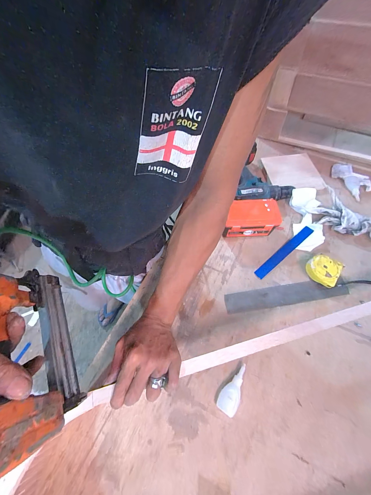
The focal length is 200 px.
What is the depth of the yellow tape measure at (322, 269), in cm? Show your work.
Opposite edges: (307, 261), (339, 277)
True span ≈ 8.5 cm
Apparent span = √((339 - 307)² + (277 - 261)²) = 36 px
Depth = focal length · true span / apparent span = 200 · 8.5 / 36 = 47.2 cm
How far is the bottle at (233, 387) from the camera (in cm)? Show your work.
Opposite edges: (244, 363), (226, 415)
True span ≈ 10.5 cm
Apparent span = √((244 - 226)² + (415 - 363)²) = 55 px
Depth = focal length · true span / apparent span = 200 · 10.5 / 55 = 38.2 cm
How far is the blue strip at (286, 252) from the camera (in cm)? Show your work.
Opposite edges: (256, 276), (310, 227)
True span ≈ 19.0 cm
Apparent span = √((310 - 256)² + (276 - 227)²) = 73 px
Depth = focal length · true span / apparent span = 200 · 19.0 / 73 = 52.1 cm
